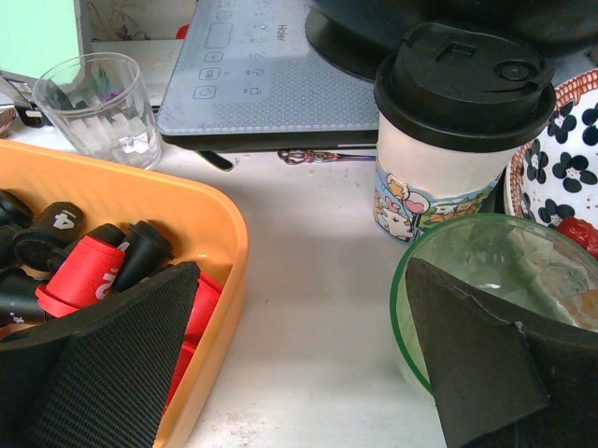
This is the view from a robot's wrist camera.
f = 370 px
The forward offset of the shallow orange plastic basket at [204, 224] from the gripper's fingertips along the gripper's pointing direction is 72 mm.
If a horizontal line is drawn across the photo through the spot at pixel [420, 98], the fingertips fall below it.
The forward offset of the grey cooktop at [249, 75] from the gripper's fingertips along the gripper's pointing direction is 210 mm.
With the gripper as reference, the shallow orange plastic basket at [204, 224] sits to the left.
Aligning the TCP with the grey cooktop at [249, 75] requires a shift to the left.
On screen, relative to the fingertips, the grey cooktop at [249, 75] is higher.
